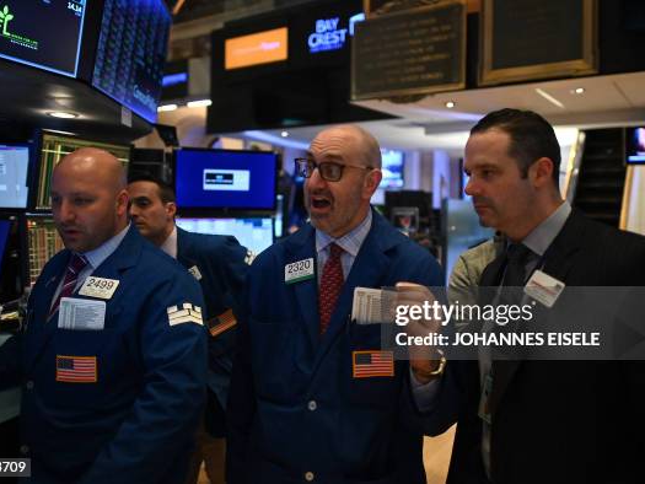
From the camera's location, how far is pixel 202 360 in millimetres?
1625

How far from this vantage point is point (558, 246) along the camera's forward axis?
1.38 metres

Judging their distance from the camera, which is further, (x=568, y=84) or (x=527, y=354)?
(x=568, y=84)

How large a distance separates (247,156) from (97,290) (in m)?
2.57

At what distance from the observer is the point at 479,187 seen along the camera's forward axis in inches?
59.3

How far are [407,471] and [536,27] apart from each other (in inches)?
219

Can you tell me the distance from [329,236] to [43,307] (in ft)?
2.99

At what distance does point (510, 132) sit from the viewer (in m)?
1.48

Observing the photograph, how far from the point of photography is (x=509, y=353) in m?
1.36

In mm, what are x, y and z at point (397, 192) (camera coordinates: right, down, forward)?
(1246, -828, 9537)

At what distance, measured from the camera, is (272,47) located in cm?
1035

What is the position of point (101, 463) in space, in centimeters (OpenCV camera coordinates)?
(-56, 56, 143)

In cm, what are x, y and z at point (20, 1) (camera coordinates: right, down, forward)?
(-113, -90, 213)

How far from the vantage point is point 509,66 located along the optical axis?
623cm

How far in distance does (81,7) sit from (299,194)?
6463 millimetres

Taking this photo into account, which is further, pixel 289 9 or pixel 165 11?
pixel 289 9

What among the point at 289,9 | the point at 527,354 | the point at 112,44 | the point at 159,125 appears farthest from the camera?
the point at 289,9

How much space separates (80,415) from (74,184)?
0.67 metres

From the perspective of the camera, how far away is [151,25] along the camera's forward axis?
10.2 feet

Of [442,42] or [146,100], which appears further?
[442,42]

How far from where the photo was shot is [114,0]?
2.64 m

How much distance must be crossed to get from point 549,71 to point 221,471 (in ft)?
16.7

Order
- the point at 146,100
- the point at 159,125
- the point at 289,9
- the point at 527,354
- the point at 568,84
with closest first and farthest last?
the point at 527,354 < the point at 146,100 < the point at 159,125 < the point at 568,84 < the point at 289,9
